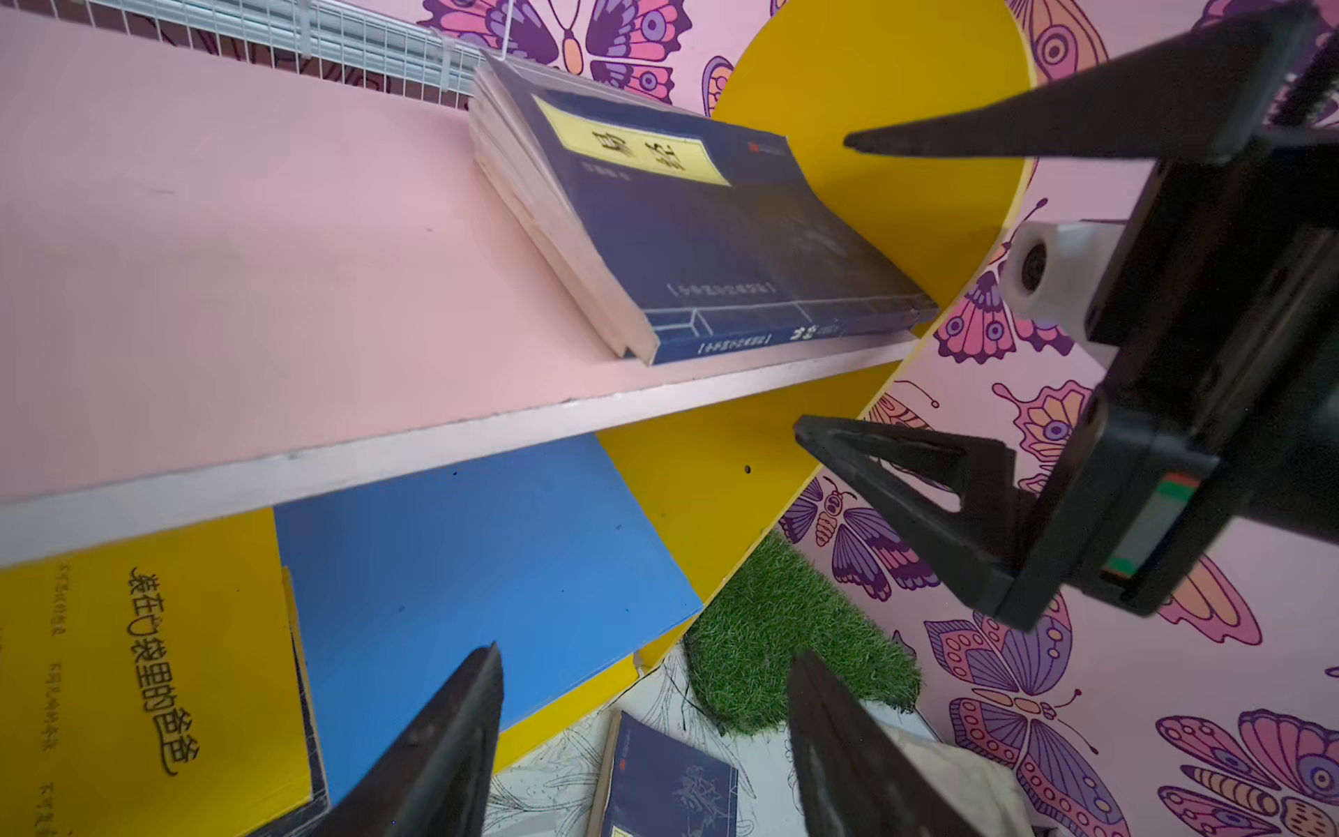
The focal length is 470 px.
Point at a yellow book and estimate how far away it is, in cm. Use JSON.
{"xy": [150, 710], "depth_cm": 18.7}
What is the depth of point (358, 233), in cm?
13.2
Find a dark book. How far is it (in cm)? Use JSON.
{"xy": [671, 213], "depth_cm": 16.5}
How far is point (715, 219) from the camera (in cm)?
18.0
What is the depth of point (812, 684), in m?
0.09
